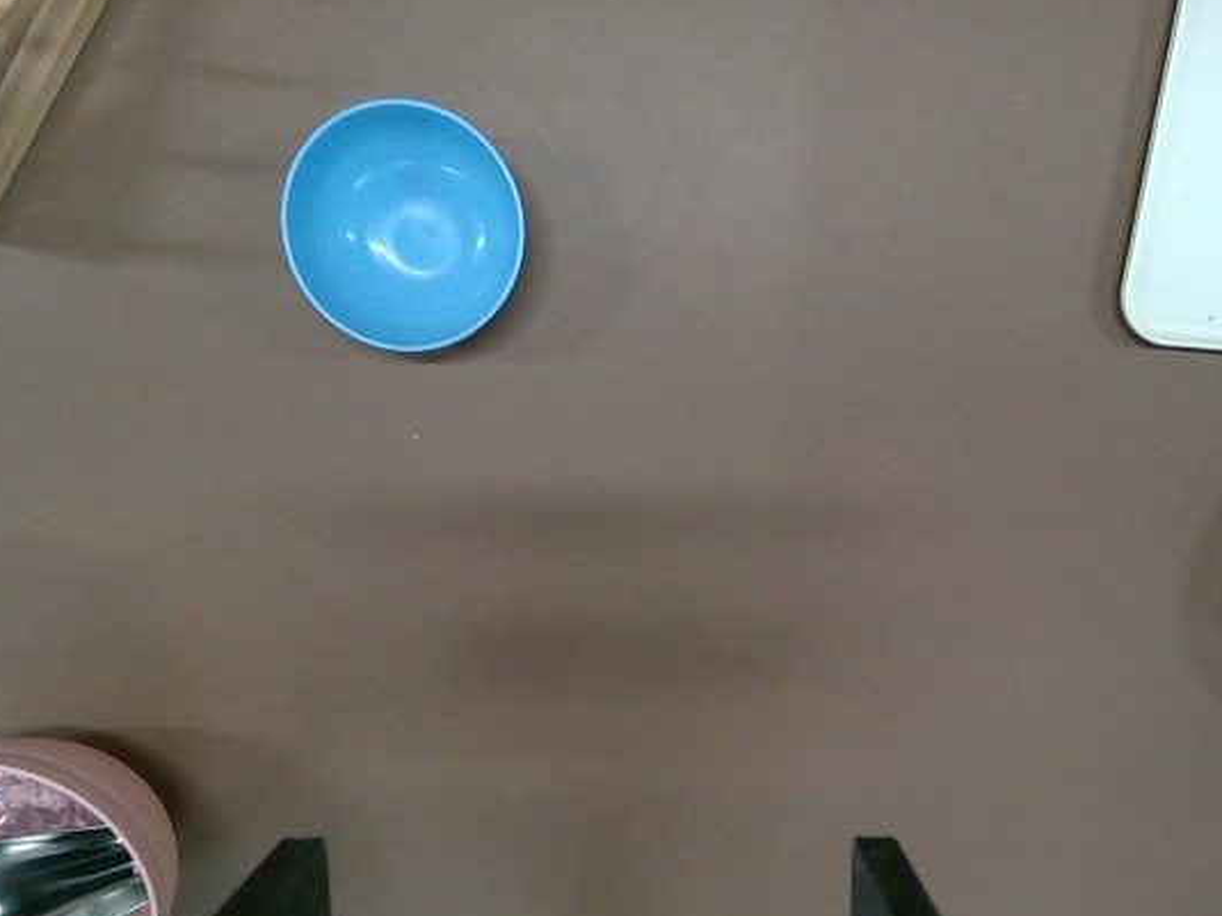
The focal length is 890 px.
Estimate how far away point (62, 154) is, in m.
0.521
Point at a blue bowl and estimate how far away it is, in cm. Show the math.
Pixel: (407, 220)
Endpoints: (403, 99), (403, 352)
Span in the image = 352 - 99 = 253 px
Physical span ≈ 13.6 cm
Depth = focal length × physical span / span in the image = 890 × 13.6 / 253 = 47.8 cm
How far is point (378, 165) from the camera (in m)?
0.504
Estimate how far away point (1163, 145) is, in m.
0.534
